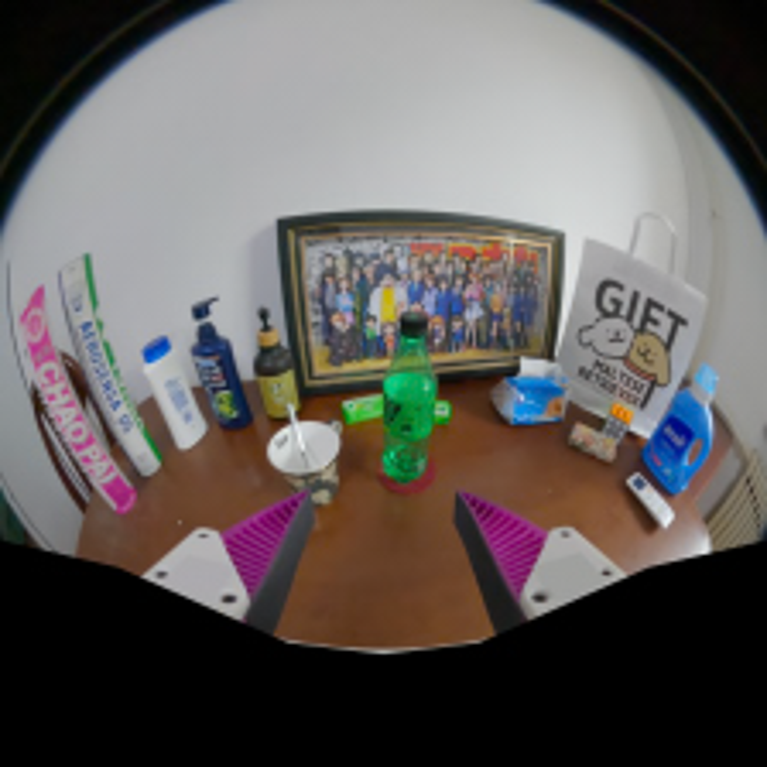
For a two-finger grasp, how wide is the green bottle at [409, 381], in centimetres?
5.4
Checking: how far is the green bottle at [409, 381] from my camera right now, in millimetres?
323
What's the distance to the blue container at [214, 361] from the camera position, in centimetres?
43.1
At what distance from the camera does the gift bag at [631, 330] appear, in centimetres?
42.3
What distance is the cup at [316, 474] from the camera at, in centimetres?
33.9
